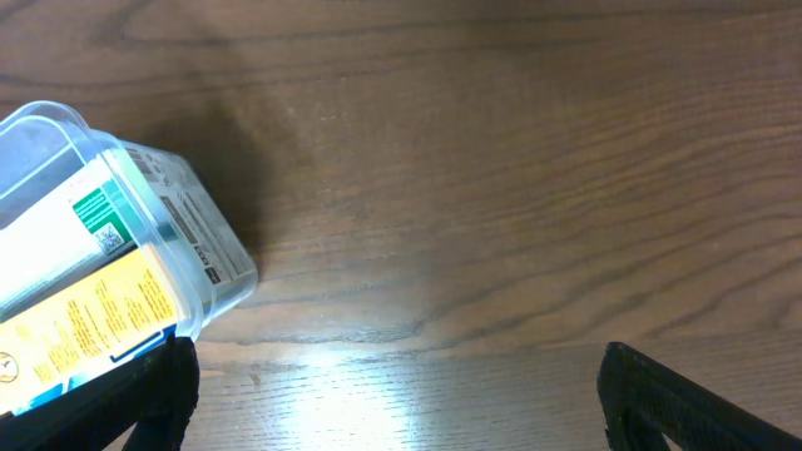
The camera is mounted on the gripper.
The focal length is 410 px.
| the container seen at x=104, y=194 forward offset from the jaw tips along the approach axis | 0.108 metres |
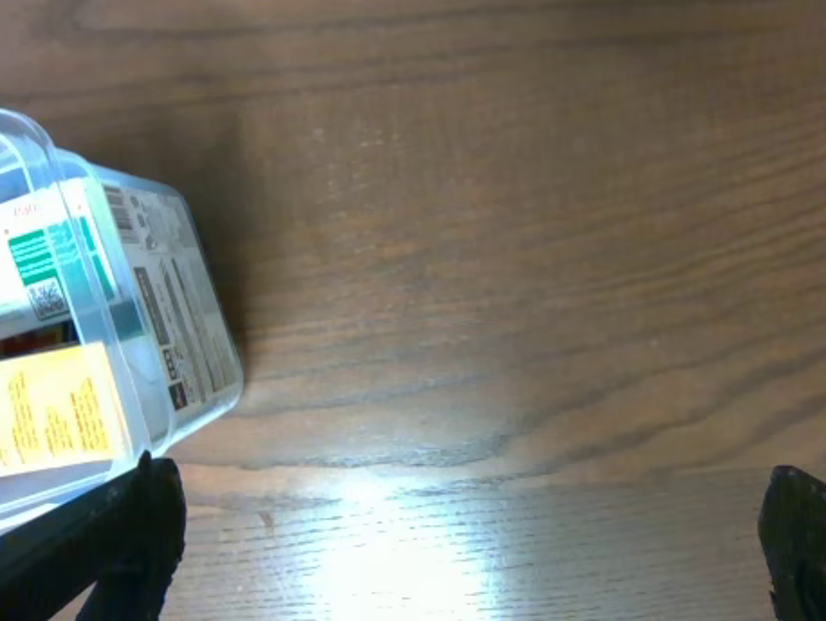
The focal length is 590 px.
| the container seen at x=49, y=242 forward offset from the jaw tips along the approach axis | 0.105 metres |
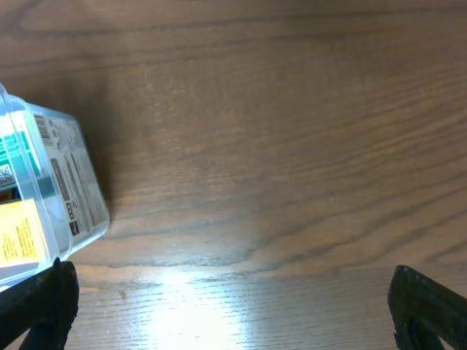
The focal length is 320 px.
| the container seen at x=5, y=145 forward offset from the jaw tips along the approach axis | 0.104 metres |
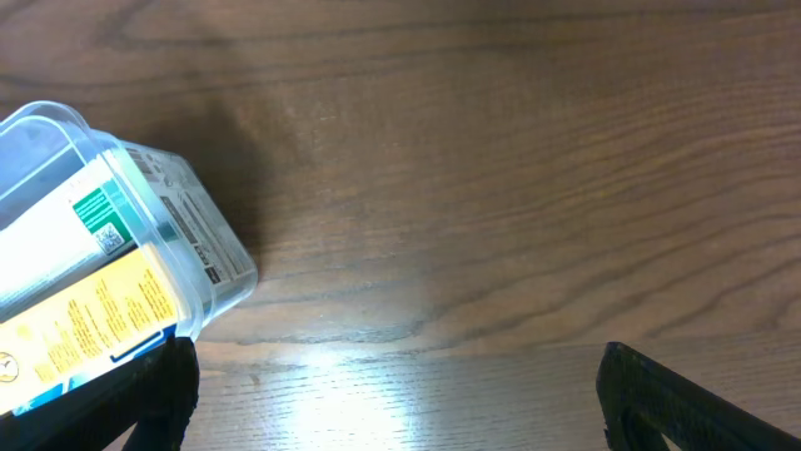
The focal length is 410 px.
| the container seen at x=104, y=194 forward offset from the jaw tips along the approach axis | 0.110 metres |
